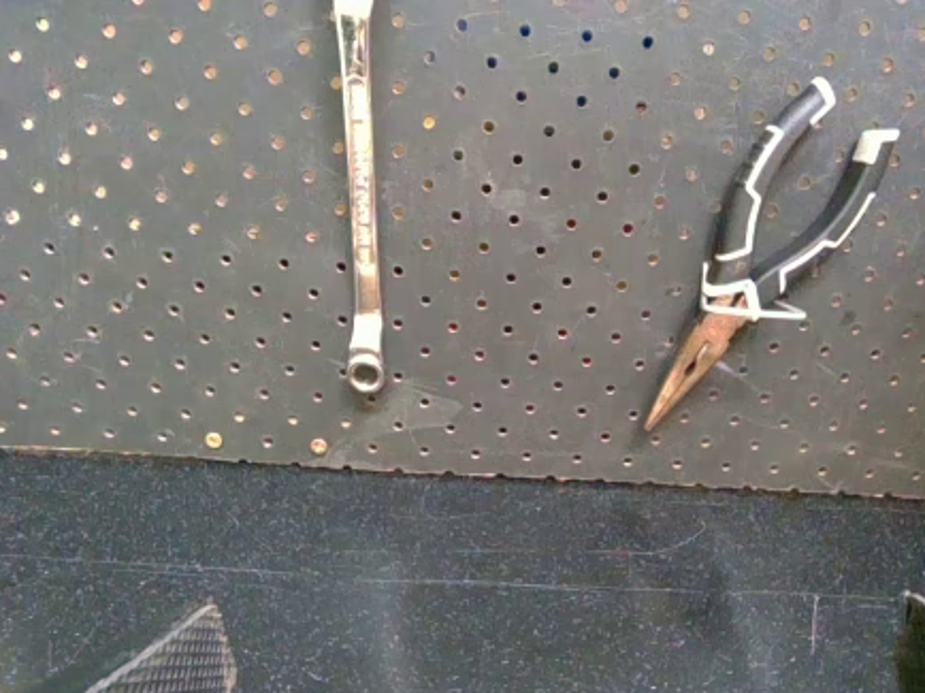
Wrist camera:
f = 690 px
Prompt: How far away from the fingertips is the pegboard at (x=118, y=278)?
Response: About 307 millimetres

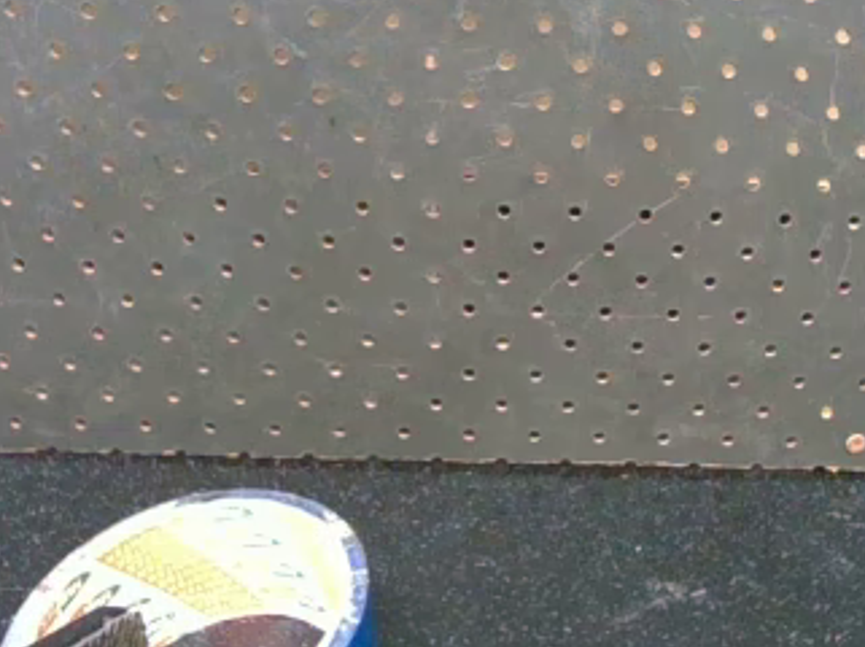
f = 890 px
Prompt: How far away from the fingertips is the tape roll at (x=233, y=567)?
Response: About 209 millimetres

